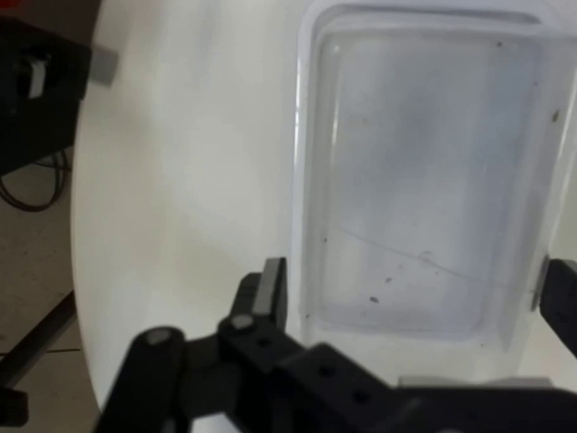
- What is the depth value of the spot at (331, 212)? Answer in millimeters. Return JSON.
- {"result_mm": 240}
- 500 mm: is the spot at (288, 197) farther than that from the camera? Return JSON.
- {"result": false}
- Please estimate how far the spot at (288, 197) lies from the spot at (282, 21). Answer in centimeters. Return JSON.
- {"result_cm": 8.3}
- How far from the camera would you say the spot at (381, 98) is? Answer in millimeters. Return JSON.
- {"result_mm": 216}
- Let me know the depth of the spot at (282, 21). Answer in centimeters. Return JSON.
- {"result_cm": 20.9}
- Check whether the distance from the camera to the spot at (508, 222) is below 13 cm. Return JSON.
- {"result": false}
